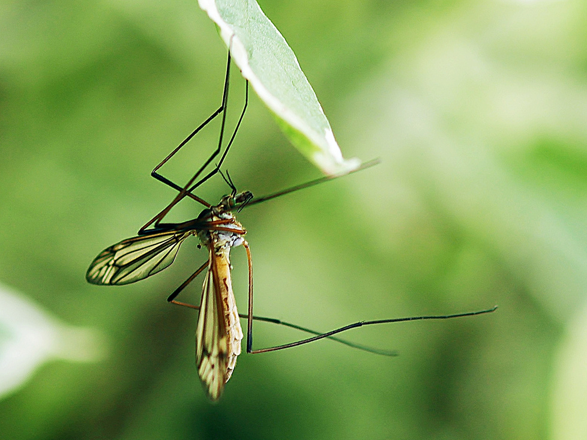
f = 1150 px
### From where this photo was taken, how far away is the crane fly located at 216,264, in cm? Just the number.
12

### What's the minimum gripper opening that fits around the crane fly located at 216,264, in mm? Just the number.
24

